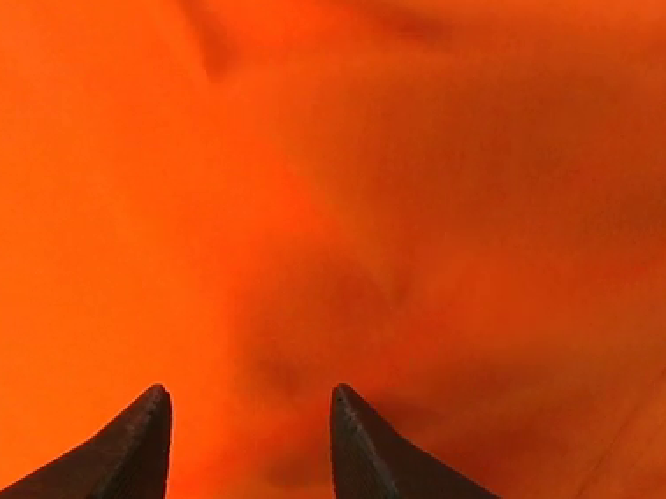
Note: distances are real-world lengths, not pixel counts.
Query: Measure pixel (640, 132) to pixel (64, 322), straight line. Round it.
Result: I get 15 centimetres.
Query: How far apart, point to point, are pixel (255, 4) and pixel (417, 289)? Round it.
Result: approx 7 centimetres
Query: How far off is pixel (577, 64) from whoever took this picture? Round it.
Result: 14 centimetres or so.
Query: Tell me how far into the scene pixel (640, 132) sits, measured from the camera. Round it.
Result: Depth: 14 centimetres.
Query: Report the depth value at pixel (64, 322). Round it.
Result: 19 centimetres or so.
Query: Pixel (390, 241) nearer to the lens than pixel (108, 255)? (yes/no)
Result: Yes.
